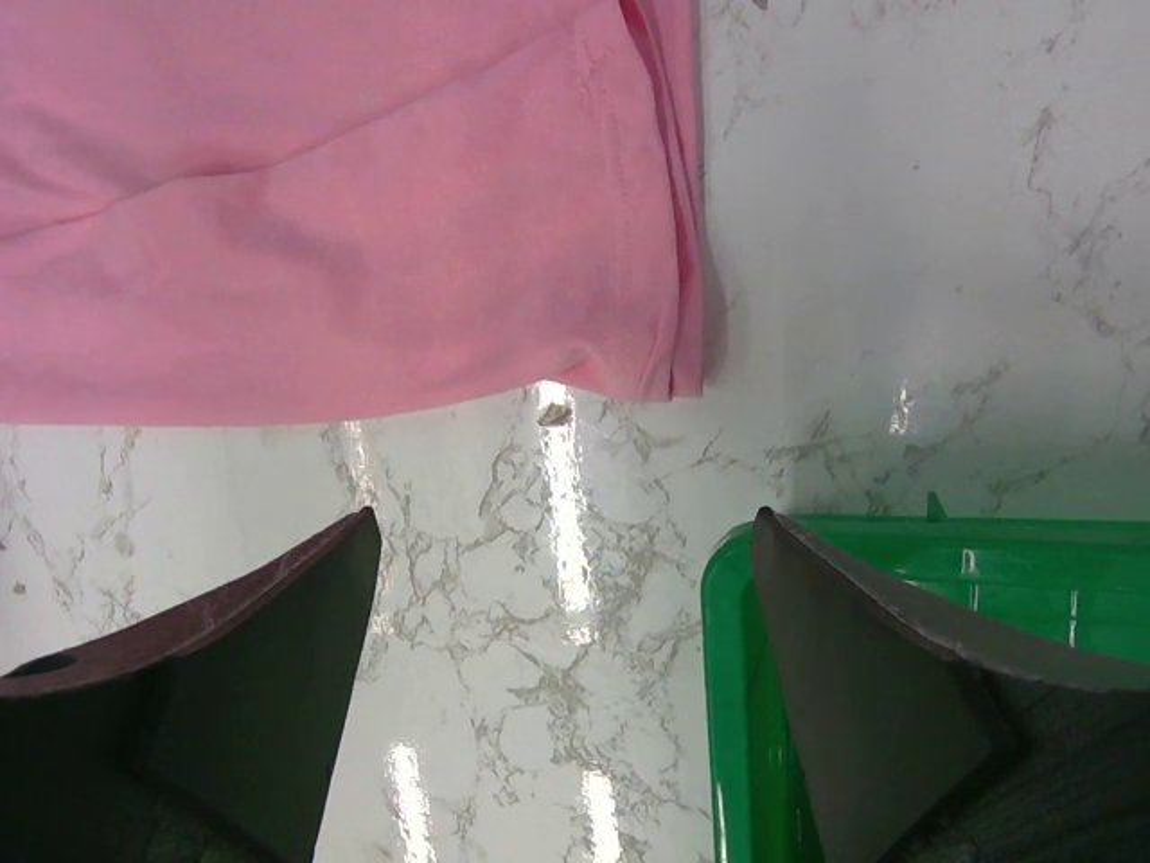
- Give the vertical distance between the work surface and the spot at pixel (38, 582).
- approximately 0.0 cm
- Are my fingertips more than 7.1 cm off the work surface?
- yes
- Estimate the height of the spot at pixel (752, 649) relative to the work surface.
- approximately 5.9 cm
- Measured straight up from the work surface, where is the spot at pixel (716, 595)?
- approximately 6.3 cm
